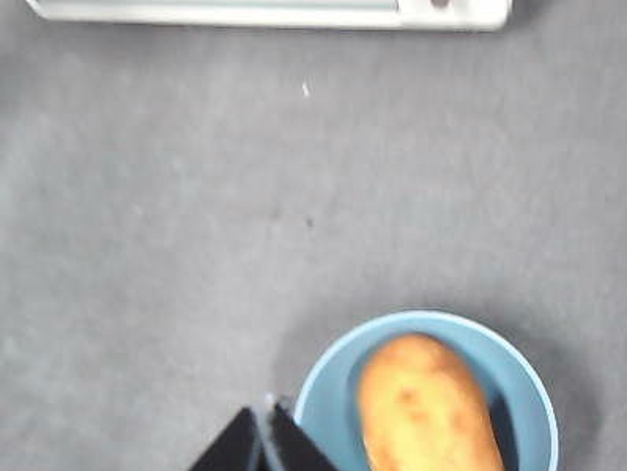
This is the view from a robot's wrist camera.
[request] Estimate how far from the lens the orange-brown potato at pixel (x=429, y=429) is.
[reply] 32.6 cm
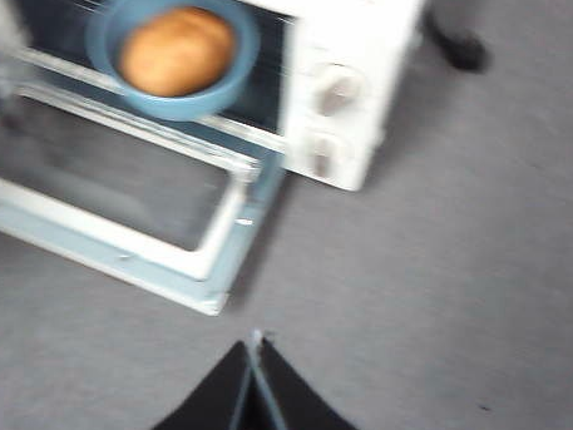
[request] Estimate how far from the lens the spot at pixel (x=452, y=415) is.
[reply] 45.2 cm
